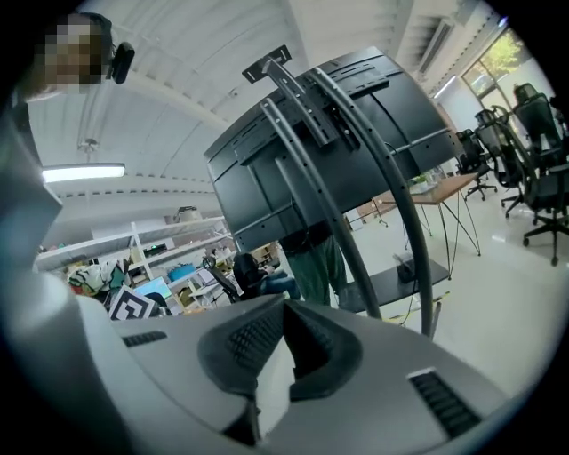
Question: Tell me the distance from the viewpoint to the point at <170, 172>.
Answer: 2.066 meters

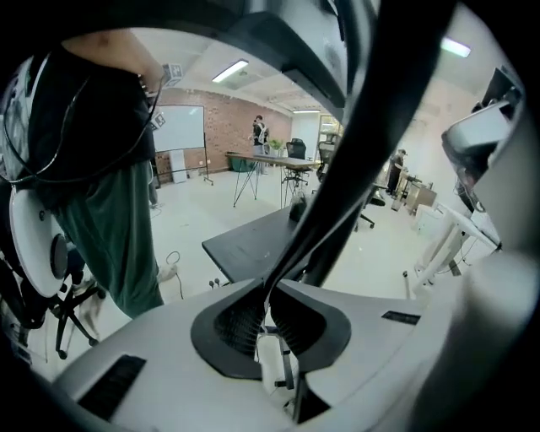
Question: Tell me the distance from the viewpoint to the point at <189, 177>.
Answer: 3.019 meters

